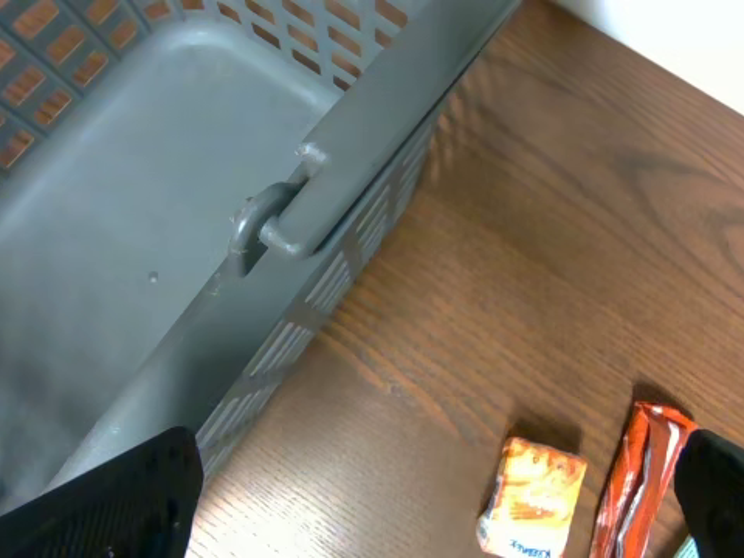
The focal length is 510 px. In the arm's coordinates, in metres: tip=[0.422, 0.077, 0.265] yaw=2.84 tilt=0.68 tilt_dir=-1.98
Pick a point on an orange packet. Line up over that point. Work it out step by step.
Orange packet: pixel (526, 521)
Spot straight below the gripper: (399, 410)
Error right in the picture ≈ 0.082 m
Error up in the picture ≈ -0.068 m
Picture right, in the arm's axes = (cos(yaw), sin(yaw)) = (cos(2.84), sin(2.84)) = (-0.955, 0.297)
Picture up, in the arm's axes = (-sin(yaw), cos(yaw)) = (-0.297, -0.955)
Move = error right × picture right + error up × picture up = 0.082 × (-0.955, 0.297) + (-0.068) × (-0.297, -0.955) = (-0.058, 0.089) m
Goal = tip + move = (0.422, 0.077) + (-0.058, 0.089) = (0.364, 0.166) m
Length of the move = √((-0.058)² + 0.089²) = 0.106 m
Already lined up (within 0.02 m)? 0.106 ≥ 0.02, so no
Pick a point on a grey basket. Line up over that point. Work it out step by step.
Grey basket: pixel (180, 144)
Spot straight below the gripper: (399, 410)
Error right in the picture ≈ -0.155 m
Error up in the picture ≈ 0.174 m
Picture right, in the arm's axes = (cos(yaw), sin(yaw)) = (cos(2.84), sin(2.84)) = (-0.955, 0.297)
Picture up, in the arm's axes = (-sin(yaw), cos(yaw)) = (-0.297, -0.955)
Move = error right × picture right + error up × picture up = -0.155 × (-0.955, 0.297) + 0.174 × (-0.297, -0.955) = (0.096, -0.212) m
Goal = tip + move = (0.422, 0.077) + (0.096, -0.212) = (0.518, -0.135) m
Length of the move = √(0.096² + (-0.212)²) = 0.233 m
Already lined up (within 0.02 m)? 0.233 ≥ 0.02, so no
